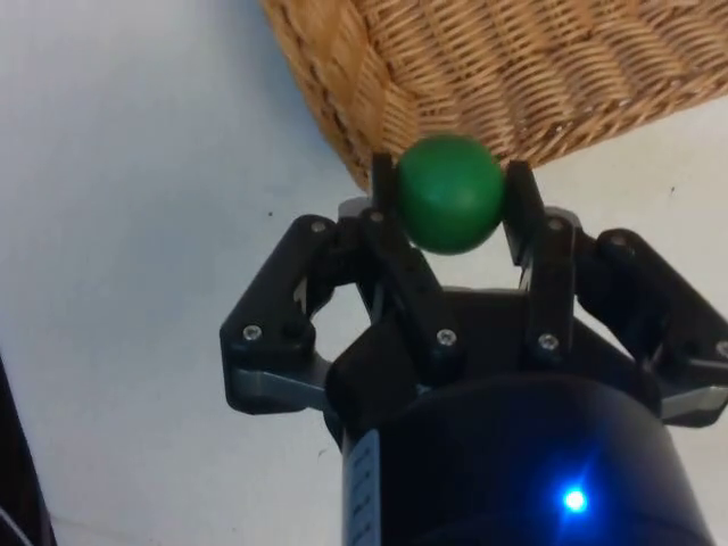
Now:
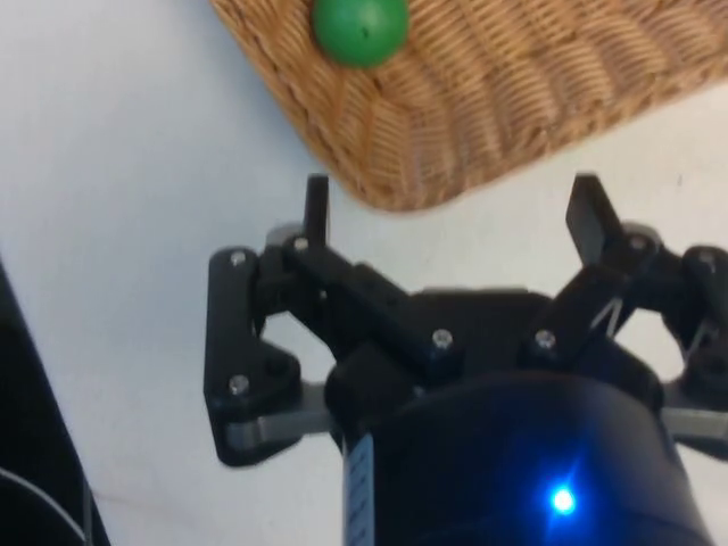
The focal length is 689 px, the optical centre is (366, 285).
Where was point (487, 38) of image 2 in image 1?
[505, 30]
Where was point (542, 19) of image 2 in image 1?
[560, 16]
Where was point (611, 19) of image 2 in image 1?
[627, 21]
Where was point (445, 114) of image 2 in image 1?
[455, 104]
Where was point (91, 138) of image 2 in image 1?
[78, 103]
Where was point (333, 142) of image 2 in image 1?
[349, 123]
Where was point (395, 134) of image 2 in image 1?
[404, 121]
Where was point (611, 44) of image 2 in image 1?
[627, 46]
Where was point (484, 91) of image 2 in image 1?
[497, 83]
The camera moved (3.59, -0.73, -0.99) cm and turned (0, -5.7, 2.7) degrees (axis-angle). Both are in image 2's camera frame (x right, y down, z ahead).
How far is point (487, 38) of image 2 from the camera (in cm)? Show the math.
Same point in image 1: (505, 30)
Lens distortion: small
With the camera's turn undone = (505, 30) rotated by (0, 5.7, -2.7) degrees = (565, 16)
Shift in x = 565 - 487 = 78 px
Pixels from centre = 565 - 366 = 199 px
Depth = (focal length * move right - pixels from centre * move ahead) / shift = (689 * 3.59 - 199 * (-0.99)) / 78 = (2473.51 - (-197.01)) / 78 = 2670.52 / 78 = 34.2 cm
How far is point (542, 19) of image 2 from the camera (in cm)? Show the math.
Same point in image 1: (560, 16)
Lens distortion: small
With the camera's turn undone = (560, 16) rotated by (0, 5.7, -2.7) degrees = (623, -4)
Shift in x = 623 - 542 = 81 px
Pixels from centre = 623 - 366 = 257 px
Depth = (focal length * move right - pixels from centre * move ahead) / shift = (689 * 3.59 - 257 * (-0.99)) / 81 = (2473.51 - (-254.43)) / 81 = 2727.94 / 81 = 33.7 cm
